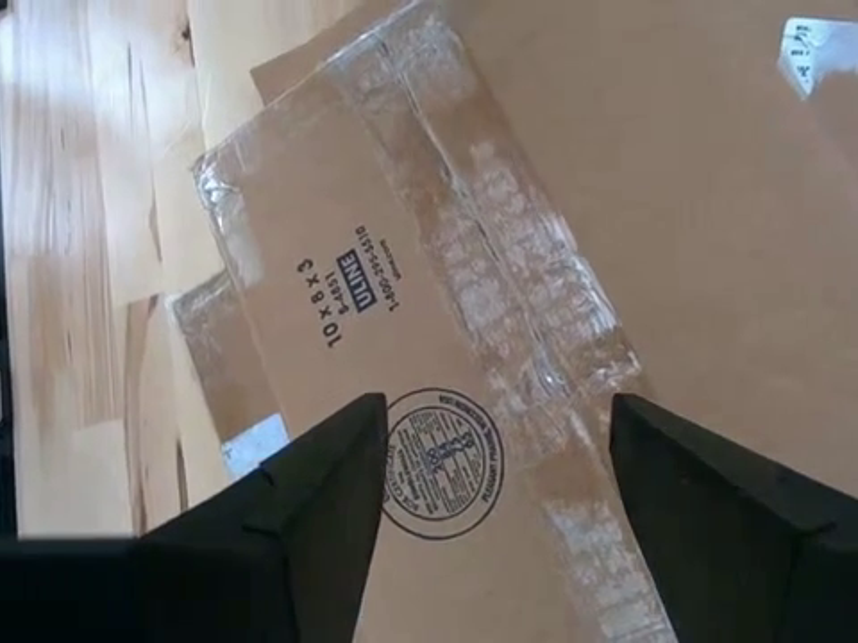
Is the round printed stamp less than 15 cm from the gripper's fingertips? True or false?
True
